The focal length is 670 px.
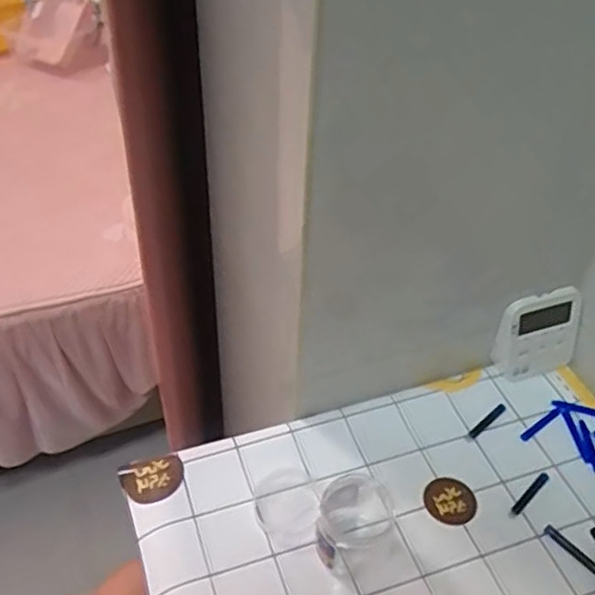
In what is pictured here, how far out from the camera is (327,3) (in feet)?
1.16

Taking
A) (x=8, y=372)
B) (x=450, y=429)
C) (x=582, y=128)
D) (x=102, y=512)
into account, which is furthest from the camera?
(x=102, y=512)

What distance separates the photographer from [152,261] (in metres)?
1.00

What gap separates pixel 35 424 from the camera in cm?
109.9

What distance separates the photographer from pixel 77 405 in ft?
3.62

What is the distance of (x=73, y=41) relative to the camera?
1.60 metres

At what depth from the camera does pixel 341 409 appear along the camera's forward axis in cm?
58.6

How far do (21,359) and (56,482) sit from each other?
435 millimetres

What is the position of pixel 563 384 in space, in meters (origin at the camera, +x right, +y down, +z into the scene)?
(0.243, 0.080, 0.629)

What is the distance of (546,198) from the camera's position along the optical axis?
1.781 ft

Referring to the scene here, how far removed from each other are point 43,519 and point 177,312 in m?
0.59

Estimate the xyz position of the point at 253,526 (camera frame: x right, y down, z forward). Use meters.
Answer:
(-0.034, 0.174, 0.506)

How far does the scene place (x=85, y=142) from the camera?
1.44 metres

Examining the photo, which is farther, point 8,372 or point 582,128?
point 8,372

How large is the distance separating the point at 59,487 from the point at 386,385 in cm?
96.7

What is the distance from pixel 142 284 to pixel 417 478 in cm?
60.0

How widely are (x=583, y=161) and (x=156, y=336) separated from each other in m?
0.72

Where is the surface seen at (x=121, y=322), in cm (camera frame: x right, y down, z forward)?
(-27.4, 3.9, 102.8)

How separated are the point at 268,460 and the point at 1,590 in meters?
1.00

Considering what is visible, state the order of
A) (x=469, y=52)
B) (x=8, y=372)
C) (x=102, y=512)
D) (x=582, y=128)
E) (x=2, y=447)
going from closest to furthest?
(x=469, y=52), (x=582, y=128), (x=8, y=372), (x=2, y=447), (x=102, y=512)

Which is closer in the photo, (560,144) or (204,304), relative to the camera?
(560,144)

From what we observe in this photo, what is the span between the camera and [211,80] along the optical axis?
67.9 cm

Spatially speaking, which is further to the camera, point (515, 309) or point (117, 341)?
point (117, 341)
